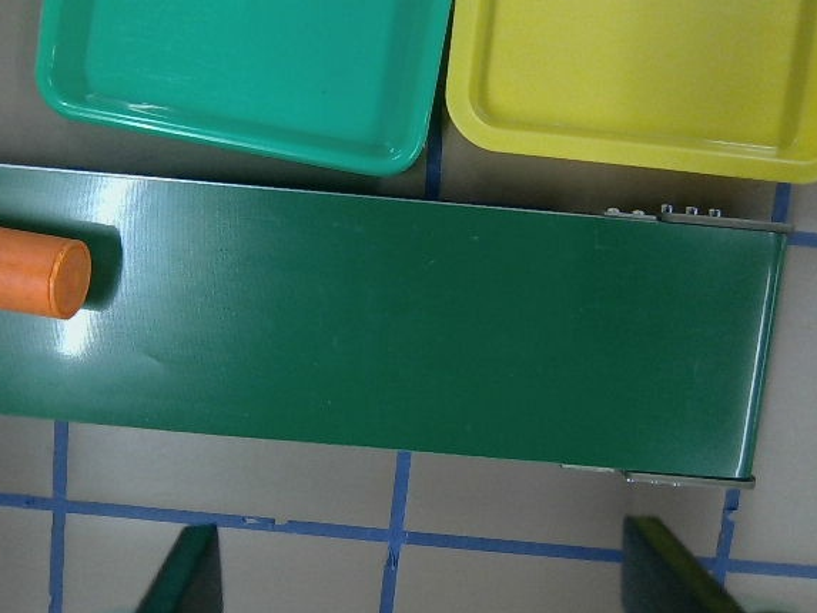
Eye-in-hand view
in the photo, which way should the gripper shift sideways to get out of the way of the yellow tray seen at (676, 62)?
left

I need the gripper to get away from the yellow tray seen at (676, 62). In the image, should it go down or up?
down

